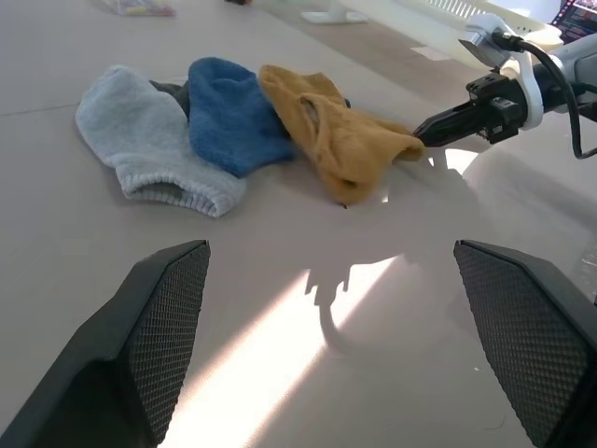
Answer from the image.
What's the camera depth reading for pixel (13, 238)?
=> 0.197 m from the camera.
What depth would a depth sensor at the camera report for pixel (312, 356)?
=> Looks like 0.190 m.
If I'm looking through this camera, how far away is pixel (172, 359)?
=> 0.075 m.
